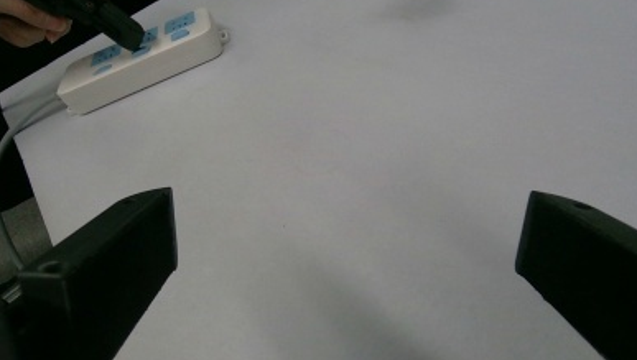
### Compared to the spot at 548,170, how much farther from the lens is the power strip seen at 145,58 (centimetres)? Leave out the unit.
15.8

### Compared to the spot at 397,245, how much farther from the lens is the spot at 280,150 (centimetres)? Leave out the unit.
6.4

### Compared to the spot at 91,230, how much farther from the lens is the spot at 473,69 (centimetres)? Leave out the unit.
15.8

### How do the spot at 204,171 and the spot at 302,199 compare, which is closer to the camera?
spot at 302,199

